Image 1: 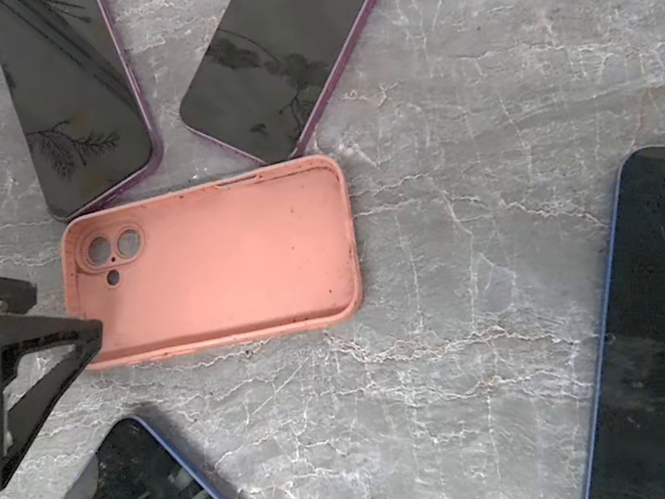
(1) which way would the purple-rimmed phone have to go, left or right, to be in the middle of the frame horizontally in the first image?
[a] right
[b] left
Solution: a
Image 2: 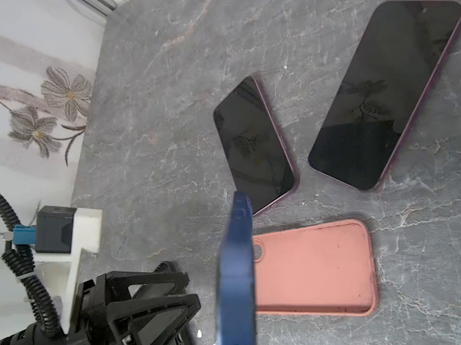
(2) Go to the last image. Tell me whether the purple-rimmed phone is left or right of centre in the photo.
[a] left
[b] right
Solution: b
